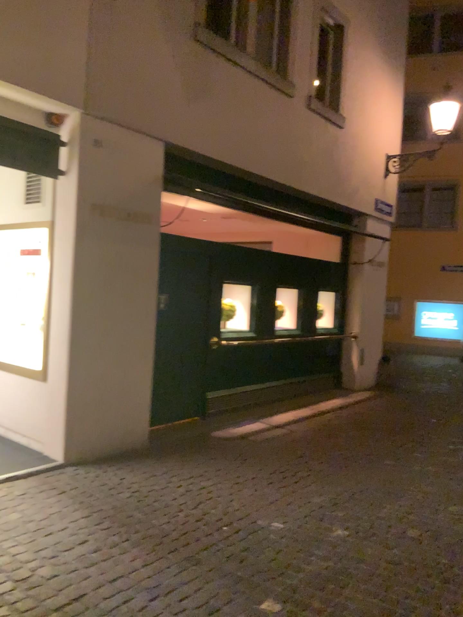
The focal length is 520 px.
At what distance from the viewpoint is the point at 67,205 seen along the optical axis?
180 inches

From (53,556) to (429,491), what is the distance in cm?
296

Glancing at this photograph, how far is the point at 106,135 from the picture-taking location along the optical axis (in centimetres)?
468

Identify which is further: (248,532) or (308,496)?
(308,496)

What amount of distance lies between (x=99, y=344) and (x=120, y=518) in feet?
5.48

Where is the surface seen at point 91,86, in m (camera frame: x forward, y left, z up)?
(4.53, 1.22, 1.89)

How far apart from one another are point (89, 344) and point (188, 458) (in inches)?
55.9

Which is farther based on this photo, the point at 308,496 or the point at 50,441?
the point at 50,441

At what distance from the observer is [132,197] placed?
16.3 feet

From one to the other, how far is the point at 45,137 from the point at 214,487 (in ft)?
10.7

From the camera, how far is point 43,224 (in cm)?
466

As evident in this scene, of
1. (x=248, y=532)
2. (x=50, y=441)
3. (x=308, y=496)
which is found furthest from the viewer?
(x=50, y=441)

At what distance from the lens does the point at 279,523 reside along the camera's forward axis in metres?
3.65

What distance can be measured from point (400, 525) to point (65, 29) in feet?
15.2

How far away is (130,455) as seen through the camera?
4.86 metres

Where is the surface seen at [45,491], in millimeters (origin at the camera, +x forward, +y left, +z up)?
(3930, 1406, -1447)

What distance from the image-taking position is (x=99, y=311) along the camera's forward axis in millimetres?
4734

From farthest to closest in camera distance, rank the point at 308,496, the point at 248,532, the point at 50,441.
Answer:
the point at 50,441
the point at 308,496
the point at 248,532

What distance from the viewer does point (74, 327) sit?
180 inches

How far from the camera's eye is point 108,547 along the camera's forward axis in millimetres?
3219

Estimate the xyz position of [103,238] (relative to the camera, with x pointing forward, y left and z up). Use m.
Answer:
(4.74, 1.17, 0.58)

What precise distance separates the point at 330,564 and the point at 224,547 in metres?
0.67
